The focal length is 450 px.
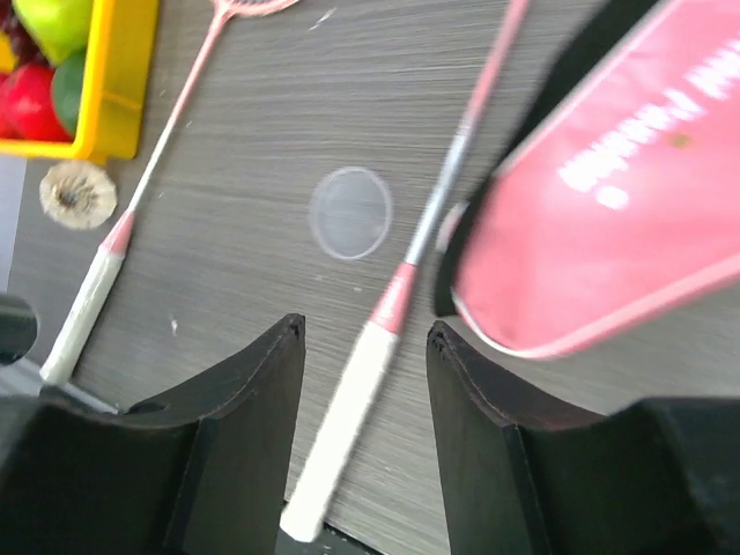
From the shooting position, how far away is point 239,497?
81 millimetres

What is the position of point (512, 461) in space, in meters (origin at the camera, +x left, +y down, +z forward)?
(-0.019, 0.025, 0.062)

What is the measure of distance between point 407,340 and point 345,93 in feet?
0.62

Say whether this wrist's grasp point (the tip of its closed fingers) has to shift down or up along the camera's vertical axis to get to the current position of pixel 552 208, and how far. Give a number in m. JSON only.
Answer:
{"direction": "up", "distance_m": 0.055}

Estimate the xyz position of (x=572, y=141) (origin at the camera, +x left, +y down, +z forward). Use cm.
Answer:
(-10.9, -7.4, 24.5)

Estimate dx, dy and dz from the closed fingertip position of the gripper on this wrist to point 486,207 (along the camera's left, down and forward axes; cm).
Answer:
(-6.9, -5.8, 11.2)

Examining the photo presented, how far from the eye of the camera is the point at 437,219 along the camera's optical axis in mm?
294

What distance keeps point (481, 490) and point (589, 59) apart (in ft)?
0.83

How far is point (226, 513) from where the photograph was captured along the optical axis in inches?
2.91

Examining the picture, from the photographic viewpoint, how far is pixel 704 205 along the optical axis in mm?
212

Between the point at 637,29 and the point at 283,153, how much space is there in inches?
9.76

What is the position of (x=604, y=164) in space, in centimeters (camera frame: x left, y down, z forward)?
(-12.2, -5.9, 23.5)

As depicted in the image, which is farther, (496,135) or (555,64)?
(496,135)

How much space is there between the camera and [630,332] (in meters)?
0.24

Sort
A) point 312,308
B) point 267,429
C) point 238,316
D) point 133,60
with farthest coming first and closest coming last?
1. point 133,60
2. point 238,316
3. point 312,308
4. point 267,429

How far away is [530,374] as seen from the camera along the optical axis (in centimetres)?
26.6

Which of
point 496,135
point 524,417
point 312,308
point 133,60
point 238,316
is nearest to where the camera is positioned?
point 524,417

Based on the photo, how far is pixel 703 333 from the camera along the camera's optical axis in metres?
0.23

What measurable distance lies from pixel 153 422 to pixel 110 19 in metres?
0.46

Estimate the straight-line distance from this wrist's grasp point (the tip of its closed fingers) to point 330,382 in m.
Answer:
0.19

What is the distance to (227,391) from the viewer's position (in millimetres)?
87

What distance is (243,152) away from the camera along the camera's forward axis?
0.39 m

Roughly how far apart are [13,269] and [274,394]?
62.6 cm

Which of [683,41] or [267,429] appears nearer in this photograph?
[267,429]

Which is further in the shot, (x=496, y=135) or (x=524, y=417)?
(x=496, y=135)

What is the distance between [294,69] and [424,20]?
0.11 metres

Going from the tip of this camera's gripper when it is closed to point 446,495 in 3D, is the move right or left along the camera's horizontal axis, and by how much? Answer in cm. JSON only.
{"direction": "right", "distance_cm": 2.2}
